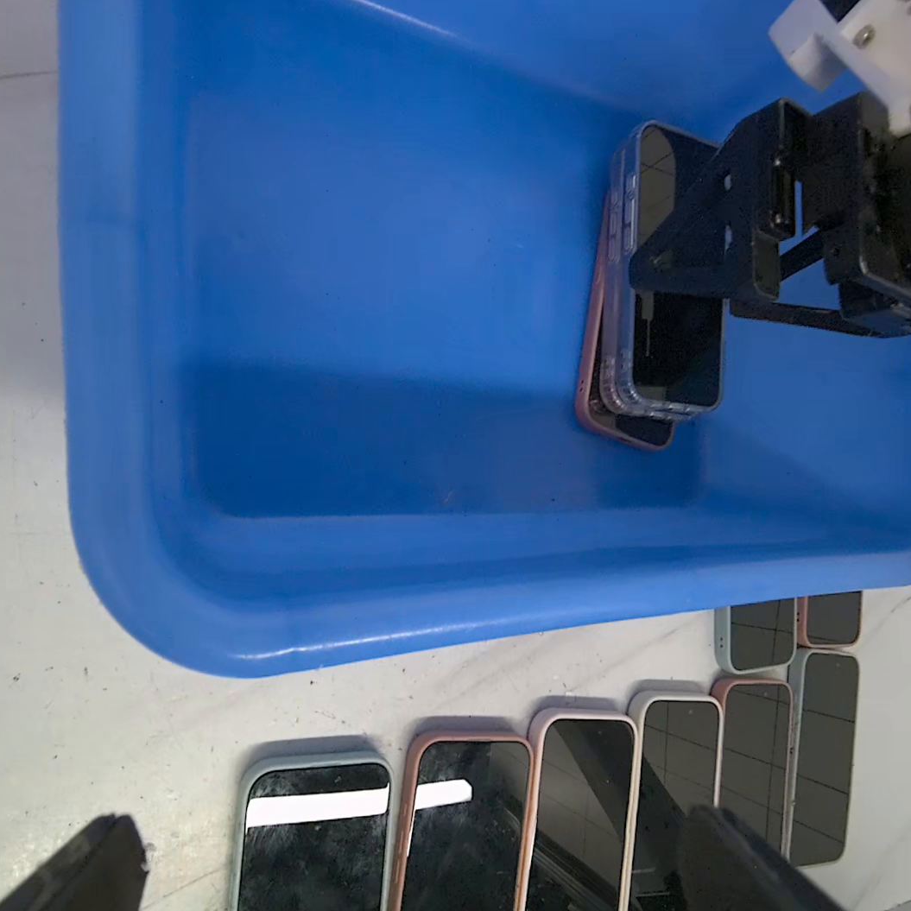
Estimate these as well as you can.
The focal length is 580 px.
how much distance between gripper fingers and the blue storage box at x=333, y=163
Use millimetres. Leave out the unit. 282
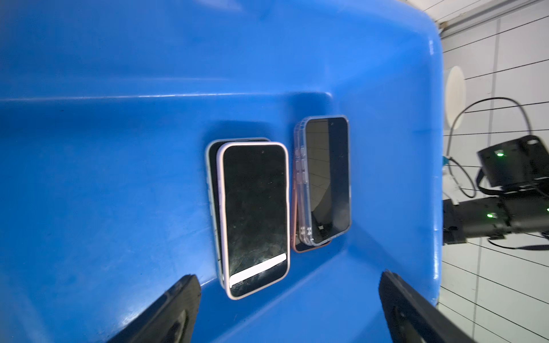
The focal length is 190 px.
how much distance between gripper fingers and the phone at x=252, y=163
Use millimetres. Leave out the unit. 110
